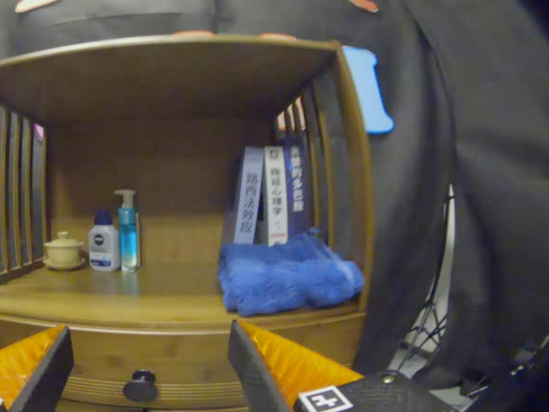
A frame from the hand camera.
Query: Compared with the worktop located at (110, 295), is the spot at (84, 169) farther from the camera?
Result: Yep.
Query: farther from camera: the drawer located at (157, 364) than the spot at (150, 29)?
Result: Nope.
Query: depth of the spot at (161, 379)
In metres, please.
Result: Approximately 0.29 metres.
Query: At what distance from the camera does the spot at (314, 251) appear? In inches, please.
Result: Approximately 18 inches.
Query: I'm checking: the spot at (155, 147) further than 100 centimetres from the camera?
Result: Nope.
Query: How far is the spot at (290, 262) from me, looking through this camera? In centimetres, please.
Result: Approximately 41 centimetres.
